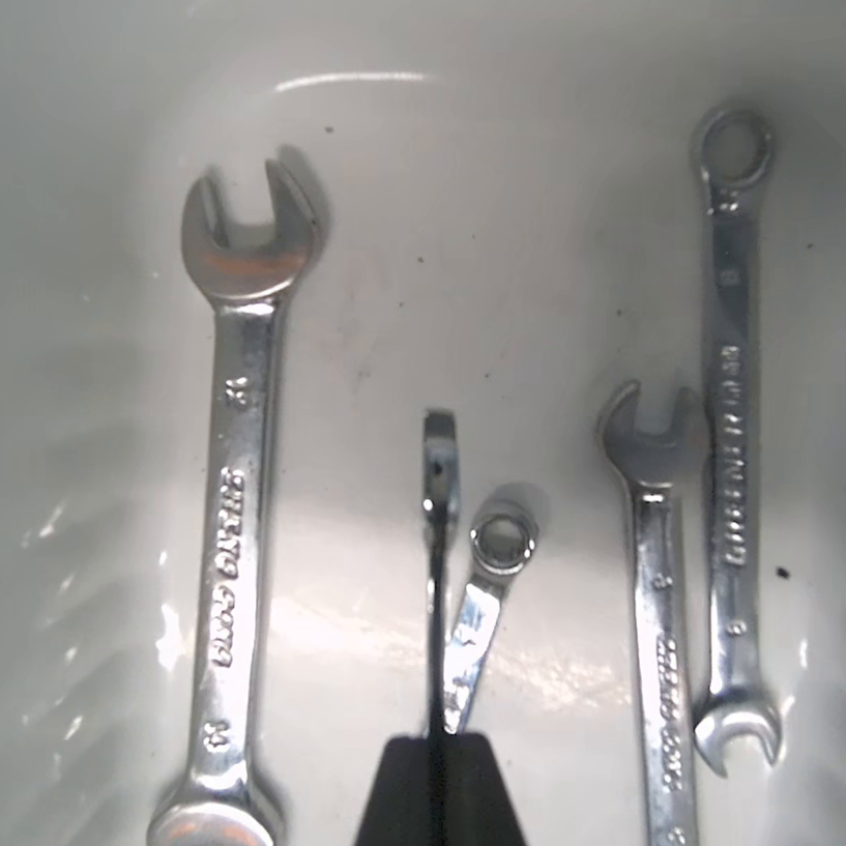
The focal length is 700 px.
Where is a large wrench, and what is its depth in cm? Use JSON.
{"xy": [213, 810], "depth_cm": 15.5}
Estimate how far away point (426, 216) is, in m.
0.135
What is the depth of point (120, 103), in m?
0.121
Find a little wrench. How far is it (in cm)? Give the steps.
Pixel: (737, 145)
Opposite edges: (738, 109), (738, 735)
Apparent size = 735 − 109 = 626 px
True size ≈ 11.6 cm
Depth = focal length × true size ÷ apparent size = 700 × 11.6 ÷ 626 = 13.0 cm
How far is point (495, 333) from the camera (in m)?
0.137
